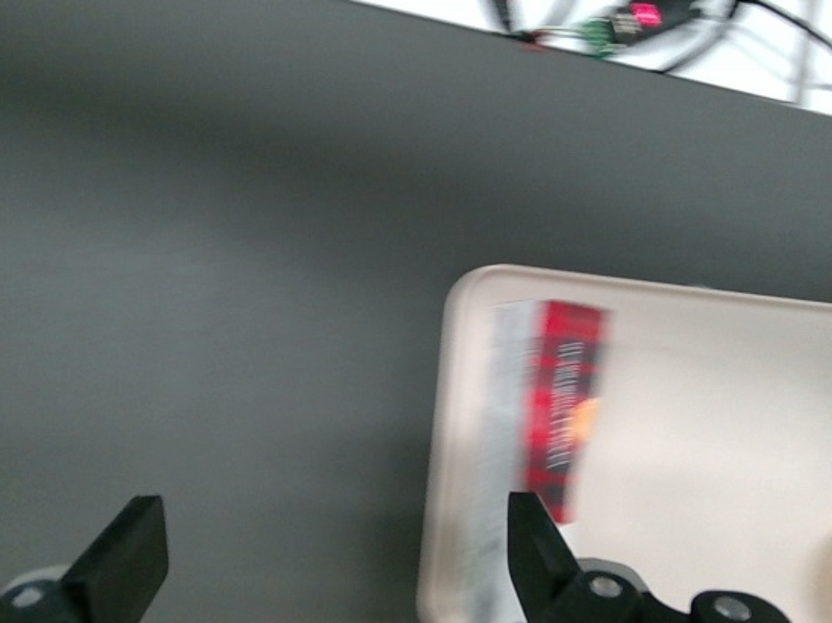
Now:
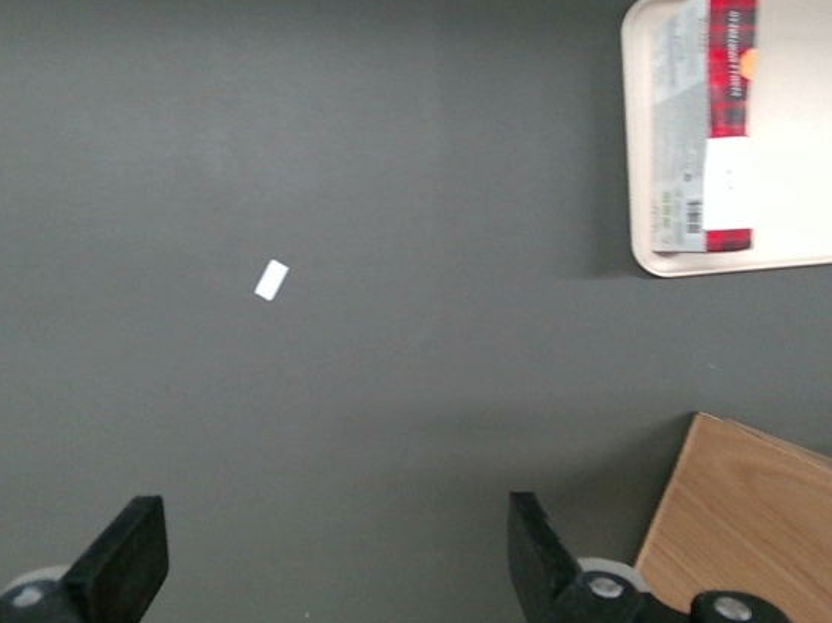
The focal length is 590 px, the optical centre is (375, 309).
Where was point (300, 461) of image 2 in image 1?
out of view
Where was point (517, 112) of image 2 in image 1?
[293, 384]
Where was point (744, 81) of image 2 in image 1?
[576, 444]
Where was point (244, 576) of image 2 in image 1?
out of view
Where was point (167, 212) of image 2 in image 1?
out of view
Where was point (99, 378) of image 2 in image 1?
out of view
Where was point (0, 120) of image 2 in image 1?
out of view
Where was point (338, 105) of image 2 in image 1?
[37, 327]
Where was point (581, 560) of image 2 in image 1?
on the gripper
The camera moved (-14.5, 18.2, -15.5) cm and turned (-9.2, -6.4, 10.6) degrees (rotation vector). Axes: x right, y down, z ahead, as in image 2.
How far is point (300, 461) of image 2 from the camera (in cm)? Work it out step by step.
Same point in image 1: out of view, so can't triangulate
Depth ≈ 60.0 cm
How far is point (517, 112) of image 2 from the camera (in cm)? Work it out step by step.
Same point in image 1: (293, 384)
Lens distortion: small
Corrected for the turn = (293, 384) rotated by (9.2, 6.4, -10.6) degrees = (366, 297)
Disparity in y = 297 - 112 = 185 px
Pixels from centre = 297 - 309 = -12 px
Depth = (focal length × move down - pixels from centre × move ahead) / disparity = (590 × 18.2 - (-12) × (-15.5)) / 185 = (10738 - 186) / 185 = 10552 / 185 = 57.0 cm
